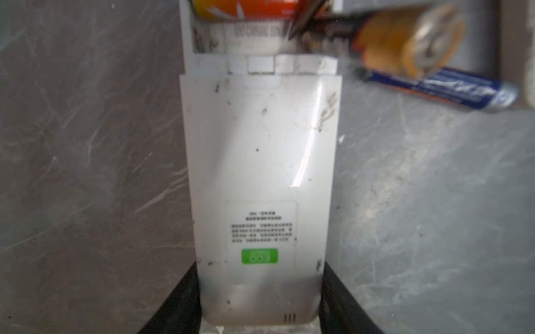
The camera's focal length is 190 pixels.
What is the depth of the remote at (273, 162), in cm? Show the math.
Actual size: about 5.2 cm
Edges: (187, 163), (333, 162)
Apparent size = sqrt((333 - 187)^2 + (163 - 162)^2) = 146 px
Distance from the camera = focal length * actual size / apparent size = 190 * 5.2 / 146 = 6.8 cm
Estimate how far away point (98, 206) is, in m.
0.12
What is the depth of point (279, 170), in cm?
6.7
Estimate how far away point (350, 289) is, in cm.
9.5
